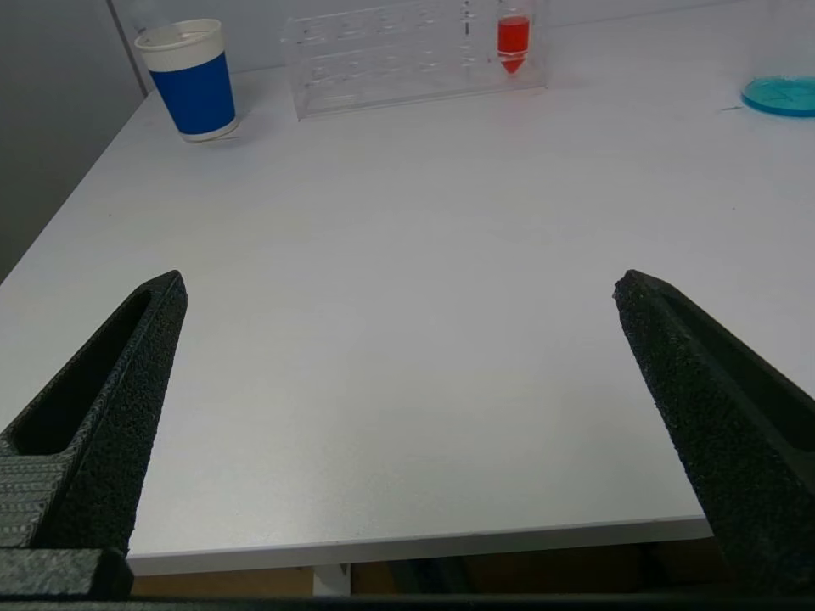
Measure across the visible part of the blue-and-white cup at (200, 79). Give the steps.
Real span ≈ 6.5 cm
Endpoints: (157, 87), (228, 74)
Span in the image = sqrt((228 - 157)^2 + (87 - 74)^2) = 72 px
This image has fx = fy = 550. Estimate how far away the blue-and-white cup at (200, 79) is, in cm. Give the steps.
Depth = focal length * real span / span in the image = 550 * 6.5 / 72 = 49.7 cm
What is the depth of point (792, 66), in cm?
41.3
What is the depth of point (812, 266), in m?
0.290
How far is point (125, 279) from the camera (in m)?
0.373
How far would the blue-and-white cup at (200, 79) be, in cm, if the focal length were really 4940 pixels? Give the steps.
Depth = focal length * real span / span in the image = 4940 * 6.5 / 72 = 446.0 cm
